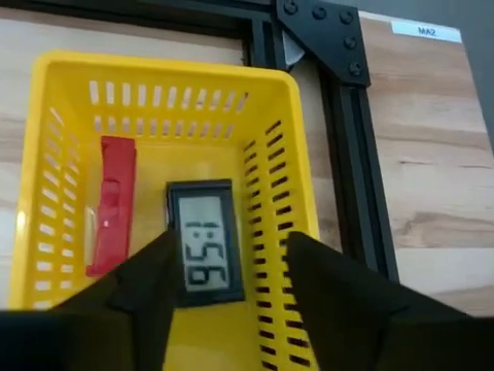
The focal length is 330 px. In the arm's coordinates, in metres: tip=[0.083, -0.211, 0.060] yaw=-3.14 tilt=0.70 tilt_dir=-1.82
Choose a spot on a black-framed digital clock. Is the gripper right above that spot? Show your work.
Black-framed digital clock: at (205, 244)
Going straight down, the gripper lands at: (205, 259)
Gap right in the image ≈ 0.000 m
Gap up in the image ≈ 0.006 m
Image right, in the arm's axes = (cos(yaw), sin(yaw)) = (cos(-3.14), sin(-3.14)) = (-1.000, -0.002)
Image up, in the arm's axes = (-sin(yaw), cos(yaw)) = (0.002, -1.000)
Move = gap right * image right + gap up * image up = 0.000 * (-1.000, -0.002) + 0.006 * (0.002, -1.000) = (0.000, -0.006) m
Goal = tip + move = (0.083, -0.211) + (0.000, -0.006) = (0.083, -0.217) m
Distance to move = sqrt(0.000^2 + (-0.006)^2) = 0.006 m
Lined up (within 0.02 m)? 0.006 < 0.02, so yes
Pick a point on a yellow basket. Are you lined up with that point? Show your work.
Yellow basket: at (59, 155)
Going straight down, the gripper lands at: (205, 259)
Gap right in the image ≈ -0.067 m
Gap up in the image ≈ 0.041 m
Image right, in the arm's axes = (cos(yaw), sin(yaw)) = (cos(-3.14), sin(-3.14)) = (-1.000, -0.002)
Image up, in the arm's axes = (-sin(yaw), cos(yaw)) = (0.002, -1.000)
Move = gap right * image right + gap up * image up = -0.067 * (-1.000, -0.002) + 0.041 * (0.002, -1.000) = (0.067, -0.041) m
Goal = tip + move = (0.083, -0.211) + (0.067, -0.041) = (0.150, -0.252) m
Distance to move = sqrt(0.067^2 + (-0.041)^2) = 0.079 m
Lined up (within 0.02 m)? 0.079 >= 0.02, so no
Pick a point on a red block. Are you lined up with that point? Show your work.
Red block: at (112, 206)
Going straight down, the gripper lands at: (205, 259)
Gap right in the image ≈ -0.042 m
Gap up in the image ≈ 0.019 m
Image right, in the arm's axes = (cos(yaw), sin(yaw)) = (cos(-3.14), sin(-3.14)) = (-1.000, -0.002)
Image up, in the arm's axes = (-sin(yaw), cos(yaw)) = (0.002, -1.000)
Move = gap right * image right + gap up * image up = -0.042 * (-1.000, -0.002) + 0.019 * (0.002, -1.000) = (0.042, -0.019) m
Goal = tip + move = (0.083, -0.211) + (0.042, -0.019) = (0.125, -0.230) m
Distance to move = sqrt(0.042^2 + (-0.019)^2) = 0.046 m
Lined up (within 0.02 m)? 0.046 >= 0.02, so no
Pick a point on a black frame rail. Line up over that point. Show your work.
Black frame rail: at (357, 164)
Going straight down, the gripper lands at: (205, 259)
Gap right in the image ≈ 0.094 m
Gap up in the image ≈ 0.058 m
Image right, in the arm's axes = (cos(yaw), sin(yaw)) = (cos(-3.14), sin(-3.14)) = (-1.000, -0.002)
Image up, in the arm's axes = (-sin(yaw), cos(yaw)) = (0.002, -1.000)
Move = gap right * image right + gap up * image up = 0.094 * (-1.000, -0.002) + 0.058 * (0.002, -1.000) = (-0.094, -0.058) m
Goal = tip + move = (0.083, -0.211) + (-0.094, -0.058) = (-0.011, -0.269) m
Distance to move = sqrt((-0.094)^2 + (-0.058)^2) = 0.110 m
Already lined up (within 0.02 m)? 0.110 >= 0.02, so no
